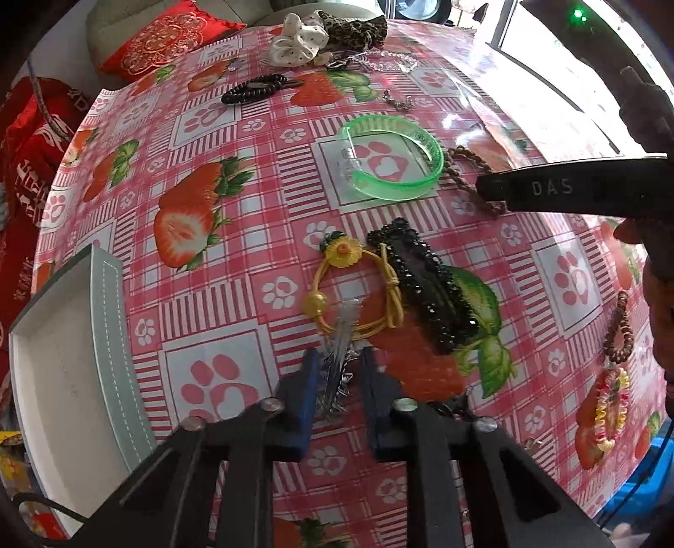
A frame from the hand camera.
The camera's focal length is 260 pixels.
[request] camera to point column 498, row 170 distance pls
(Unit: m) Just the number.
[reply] 0.167
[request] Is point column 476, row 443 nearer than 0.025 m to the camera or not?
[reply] no
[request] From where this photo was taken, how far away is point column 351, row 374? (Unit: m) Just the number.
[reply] 0.126
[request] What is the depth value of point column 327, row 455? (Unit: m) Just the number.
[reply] 0.114
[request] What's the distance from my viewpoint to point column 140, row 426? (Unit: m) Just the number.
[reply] 0.104
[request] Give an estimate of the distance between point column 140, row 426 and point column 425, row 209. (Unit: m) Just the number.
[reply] 0.223
